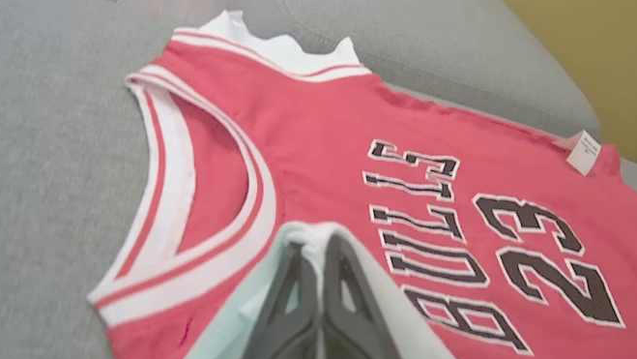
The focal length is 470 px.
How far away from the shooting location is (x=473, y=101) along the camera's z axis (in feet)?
2.123

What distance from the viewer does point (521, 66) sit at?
27.75 inches

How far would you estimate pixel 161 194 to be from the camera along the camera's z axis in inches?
8.64

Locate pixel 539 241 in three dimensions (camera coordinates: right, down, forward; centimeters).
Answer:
(14.1, 3.9, 29.7)

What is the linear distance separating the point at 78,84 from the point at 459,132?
0.276 m

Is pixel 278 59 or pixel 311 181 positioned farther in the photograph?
pixel 278 59

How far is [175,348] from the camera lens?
16.7 cm

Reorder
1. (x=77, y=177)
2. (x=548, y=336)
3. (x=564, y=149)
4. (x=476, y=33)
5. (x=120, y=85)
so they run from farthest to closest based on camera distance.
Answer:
(x=476, y=33), (x=564, y=149), (x=120, y=85), (x=548, y=336), (x=77, y=177)

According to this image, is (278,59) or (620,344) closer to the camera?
(620,344)

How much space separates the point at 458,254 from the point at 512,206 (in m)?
0.082

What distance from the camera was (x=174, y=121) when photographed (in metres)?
0.263

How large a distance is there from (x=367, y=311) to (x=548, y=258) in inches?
9.55

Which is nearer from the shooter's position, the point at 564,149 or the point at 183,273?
the point at 183,273

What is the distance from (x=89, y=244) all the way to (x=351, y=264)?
13.8 cm

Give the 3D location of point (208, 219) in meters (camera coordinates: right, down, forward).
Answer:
(-0.051, 0.018, 0.216)

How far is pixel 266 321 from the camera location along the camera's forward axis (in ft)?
0.257

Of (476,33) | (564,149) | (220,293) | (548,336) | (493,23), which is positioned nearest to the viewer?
(220,293)

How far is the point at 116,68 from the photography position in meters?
0.289

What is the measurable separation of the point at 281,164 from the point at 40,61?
14.9 cm

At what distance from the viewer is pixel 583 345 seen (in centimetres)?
24.2

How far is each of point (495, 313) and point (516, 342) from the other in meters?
0.017

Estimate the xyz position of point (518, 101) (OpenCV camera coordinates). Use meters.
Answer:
(0.277, -0.108, 0.660)

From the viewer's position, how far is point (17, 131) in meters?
0.221
